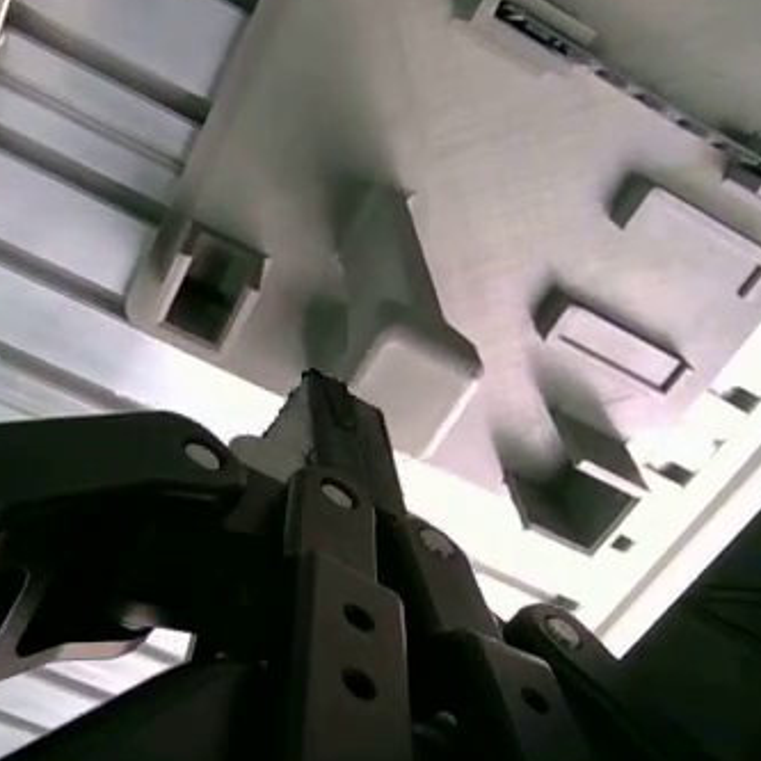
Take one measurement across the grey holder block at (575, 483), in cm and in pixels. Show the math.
Real span ≈ 4.7 cm
Endpoints: (539, 531), (612, 437)
Apparent span = sqrt((612 - 539)^2 + (531 - 437)^2) = 119 px
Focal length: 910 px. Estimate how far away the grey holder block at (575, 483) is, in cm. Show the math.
Distance = focal length * real span / apparent span = 910 * 4.7 / 119 = 35.9 cm
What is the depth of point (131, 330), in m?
0.36
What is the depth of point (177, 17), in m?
0.30
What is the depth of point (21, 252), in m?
0.34
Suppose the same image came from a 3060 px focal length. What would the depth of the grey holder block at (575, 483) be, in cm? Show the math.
Distance = focal length * real span / apparent span = 3060 * 4.7 / 119 = 120.9 cm
